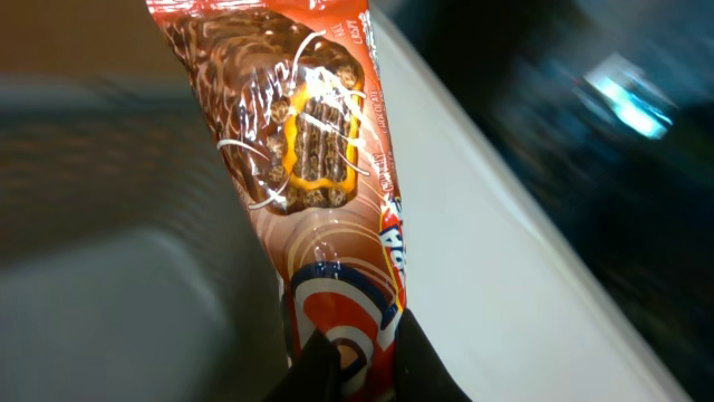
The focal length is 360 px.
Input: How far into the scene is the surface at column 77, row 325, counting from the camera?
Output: about 39.2 cm
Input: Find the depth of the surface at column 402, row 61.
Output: about 62.8 cm
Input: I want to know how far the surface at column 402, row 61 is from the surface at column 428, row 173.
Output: about 19.9 cm
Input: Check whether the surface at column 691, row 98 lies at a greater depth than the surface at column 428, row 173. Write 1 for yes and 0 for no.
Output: 0
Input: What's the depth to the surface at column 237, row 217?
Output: about 46.5 cm
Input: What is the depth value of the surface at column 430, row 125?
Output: about 61.9 cm
